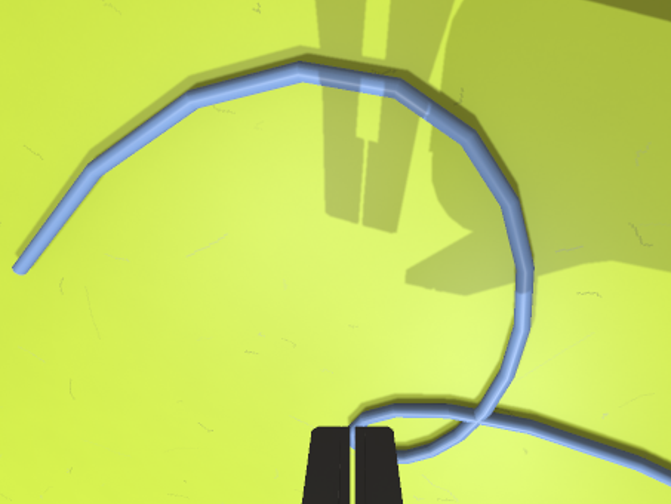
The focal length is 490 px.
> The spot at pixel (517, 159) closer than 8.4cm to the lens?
nope
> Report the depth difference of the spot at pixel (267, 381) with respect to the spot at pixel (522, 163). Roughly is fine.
Depth difference is 6cm.
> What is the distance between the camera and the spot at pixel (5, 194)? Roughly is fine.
Approximately 17cm.
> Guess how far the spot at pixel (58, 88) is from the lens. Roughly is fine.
The depth is 14cm.
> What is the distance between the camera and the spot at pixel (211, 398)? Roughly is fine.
Around 19cm.
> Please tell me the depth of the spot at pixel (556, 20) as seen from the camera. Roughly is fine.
10cm, roughly.
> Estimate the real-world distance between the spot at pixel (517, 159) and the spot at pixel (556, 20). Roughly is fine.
Roughly 3cm.
